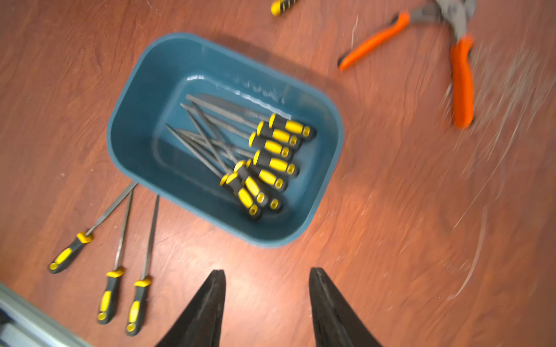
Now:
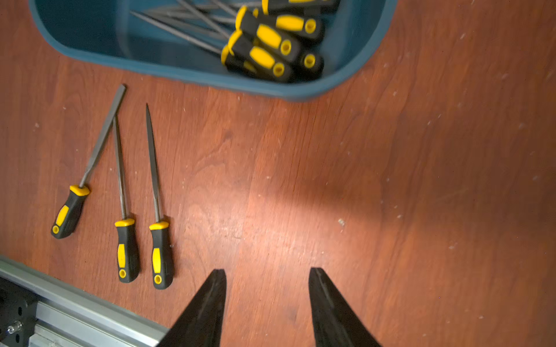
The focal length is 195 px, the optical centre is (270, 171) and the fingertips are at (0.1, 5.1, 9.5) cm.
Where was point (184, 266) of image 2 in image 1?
[153, 318]
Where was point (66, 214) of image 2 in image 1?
[67, 256]
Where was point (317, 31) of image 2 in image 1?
[282, 187]
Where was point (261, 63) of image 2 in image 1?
[243, 201]
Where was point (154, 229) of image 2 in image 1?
[138, 286]
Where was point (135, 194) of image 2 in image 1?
[129, 251]
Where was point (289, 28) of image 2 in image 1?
[266, 181]
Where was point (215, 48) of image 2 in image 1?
[218, 172]
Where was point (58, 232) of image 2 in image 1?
[54, 269]
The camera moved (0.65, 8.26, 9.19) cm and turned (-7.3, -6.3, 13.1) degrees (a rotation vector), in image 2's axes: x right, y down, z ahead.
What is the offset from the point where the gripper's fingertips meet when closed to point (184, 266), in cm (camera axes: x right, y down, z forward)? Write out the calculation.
In image 1: (153, 318)
Lens distortion: small, but non-square pixels can throw off triangulation
Depth by eye ≈ 20.5 cm
Right of the camera ≈ -9.0 cm
Down from the camera ≈ 9.3 cm
From the fingertips = (right, down, depth) - fingertips = (-9.0, 9.3, 20.5) - (0.1, 5.1, 9.5) = (-9.1, 4.2, 11.0) cm
Between the fingers? no
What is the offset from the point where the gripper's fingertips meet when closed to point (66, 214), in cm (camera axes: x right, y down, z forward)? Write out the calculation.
In image 1: (67, 256)
Lens distortion: small
Without the rotation = (67, 256) rotated by (7.3, 6.3, -13.1) degrees = (134, 257)
Parallax in x = 134 - 66 = 68 px
Pixels from centre = 134 - 270 = -136 px
Depth = (focal length × move right - pixels from centre × move ahead) / parallax = (195 × 0.65 - (-136) × 9.19) / 68 = (126.75 - (-1249.84)) / 68 = 1376.59 / 68 = 20.2 cm
Right of the camera ≈ -21.2 cm
Down from the camera ≈ 4.3 cm
From the fingertips = (right, down, depth) - fingertips = (-21.2, 4.3, 20.2) - (0.1, 5.1, 9.5) = (-21.3, -0.8, 10.7) cm
Between the fingers? no
